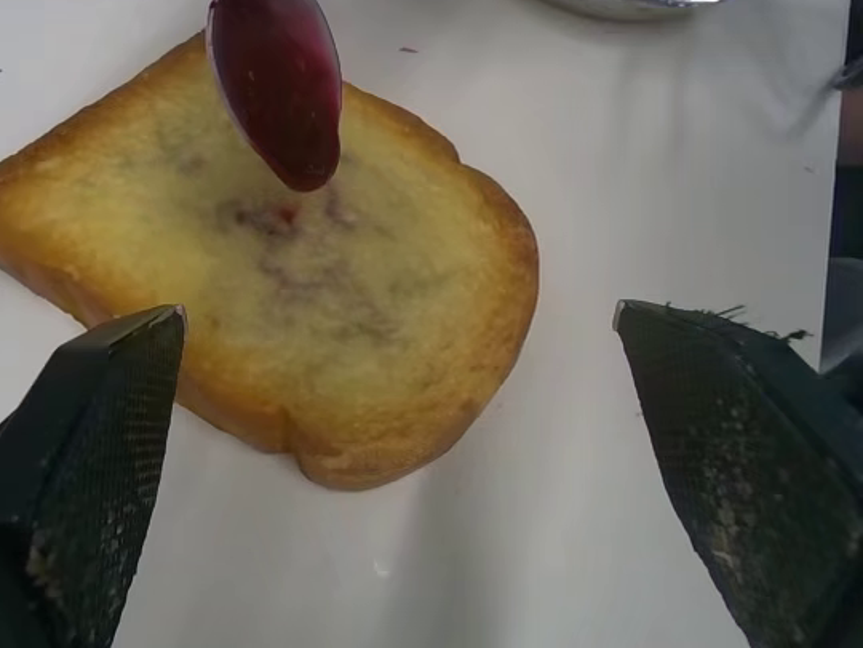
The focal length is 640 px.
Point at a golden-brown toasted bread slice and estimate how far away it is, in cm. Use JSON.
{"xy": [360, 308], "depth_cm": 15.7}
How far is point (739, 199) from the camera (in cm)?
22.7
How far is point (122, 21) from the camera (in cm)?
22.8
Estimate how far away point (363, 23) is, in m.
0.249
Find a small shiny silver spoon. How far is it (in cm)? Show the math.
Location: (272, 52)
Edges: (208, 55), (323, 16)
Size in the image = √((323 − 208)² + (55 − 16)²) = 121 px
Physical size ≈ 2.3 cm
Distance = focal length × physical size / size in the image = 640 × 2.3 / 121 = 12.2 cm
